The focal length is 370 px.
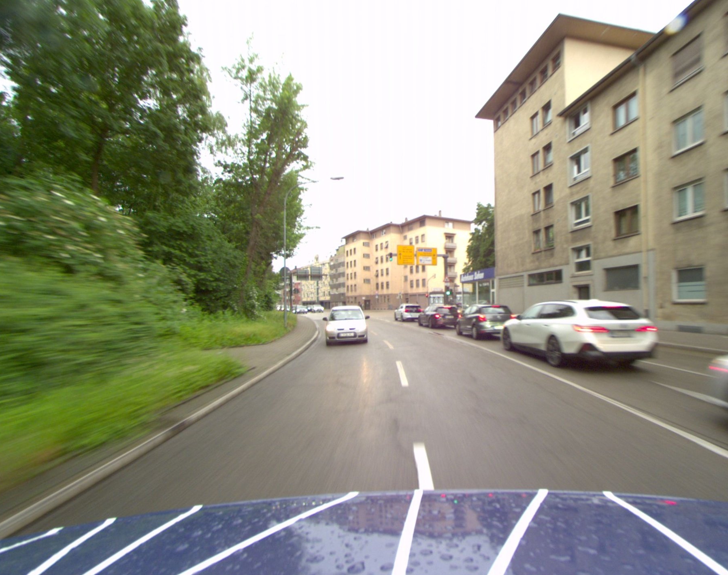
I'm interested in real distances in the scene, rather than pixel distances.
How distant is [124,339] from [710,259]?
18.4 meters

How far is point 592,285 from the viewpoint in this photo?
62.3ft

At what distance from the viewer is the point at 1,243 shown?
33.6ft

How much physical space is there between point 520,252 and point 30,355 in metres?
27.4

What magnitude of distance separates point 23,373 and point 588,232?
22616 mm

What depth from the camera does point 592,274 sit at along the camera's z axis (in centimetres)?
1902

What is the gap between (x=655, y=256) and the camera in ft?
49.5

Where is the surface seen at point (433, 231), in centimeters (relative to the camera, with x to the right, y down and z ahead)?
(1405, -1075, 6998)

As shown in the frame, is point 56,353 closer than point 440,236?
Yes

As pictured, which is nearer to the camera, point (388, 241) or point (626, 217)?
point (626, 217)

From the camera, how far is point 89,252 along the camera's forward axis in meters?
11.3

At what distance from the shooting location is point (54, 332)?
237 inches

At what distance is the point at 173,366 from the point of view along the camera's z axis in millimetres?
7528

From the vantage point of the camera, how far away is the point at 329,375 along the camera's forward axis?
29.5 ft

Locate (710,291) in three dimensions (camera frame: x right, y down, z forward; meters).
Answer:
(13.50, 0.11, 12.38)

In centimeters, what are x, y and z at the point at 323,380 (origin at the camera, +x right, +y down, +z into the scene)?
(-82, 212, 856)

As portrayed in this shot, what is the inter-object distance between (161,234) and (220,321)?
676 cm

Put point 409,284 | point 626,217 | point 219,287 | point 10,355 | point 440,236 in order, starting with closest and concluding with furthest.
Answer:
1. point 10,355
2. point 626,217
3. point 219,287
4. point 440,236
5. point 409,284

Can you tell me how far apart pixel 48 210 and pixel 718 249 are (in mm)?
21992

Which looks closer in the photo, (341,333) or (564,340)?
(564,340)

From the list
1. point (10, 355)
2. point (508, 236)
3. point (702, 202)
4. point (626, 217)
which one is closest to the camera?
point (10, 355)

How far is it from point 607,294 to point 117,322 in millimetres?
20421

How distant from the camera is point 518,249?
27.4 meters
